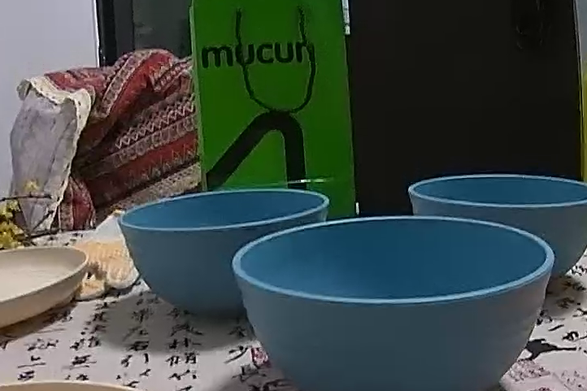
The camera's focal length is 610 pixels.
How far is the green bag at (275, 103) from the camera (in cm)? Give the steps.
Real span ≈ 17.8 cm
Edges: (193, 108), (348, 100)
Span in the image = √((348 - 193)² + (108 - 100)²) = 155 px
Depth = focal length · real span / span in the image = 610 · 17.8 / 155 = 70.1 cm
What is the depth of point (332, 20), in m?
0.659
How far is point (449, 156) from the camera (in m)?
0.644
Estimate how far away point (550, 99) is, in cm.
57.1
